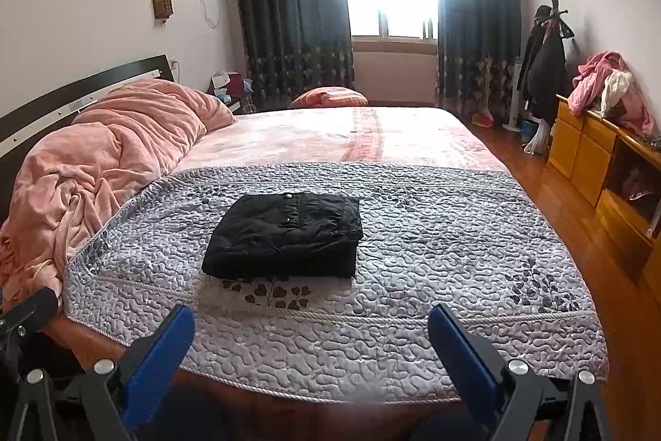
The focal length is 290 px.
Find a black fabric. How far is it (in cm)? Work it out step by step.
Position in the image: (292, 232)
Opposite edges: (211, 236), (362, 234)
Size in pixels = sqrt((362 - 211)^2 + (236 - 234)^2) = 151 px
Physical size ≈ 33.0 cm
Distance from the camera = focal length * physical size / size in pixels = 290 * 33.0 / 151 = 63.4 cm
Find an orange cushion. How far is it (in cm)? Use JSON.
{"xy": [324, 96], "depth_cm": 202.9}
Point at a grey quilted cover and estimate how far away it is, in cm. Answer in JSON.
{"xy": [461, 239], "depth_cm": 62.1}
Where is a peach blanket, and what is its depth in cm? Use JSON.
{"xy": [135, 136], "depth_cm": 92.8}
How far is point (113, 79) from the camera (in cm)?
133.3
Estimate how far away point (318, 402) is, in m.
0.387
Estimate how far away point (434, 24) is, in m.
2.566
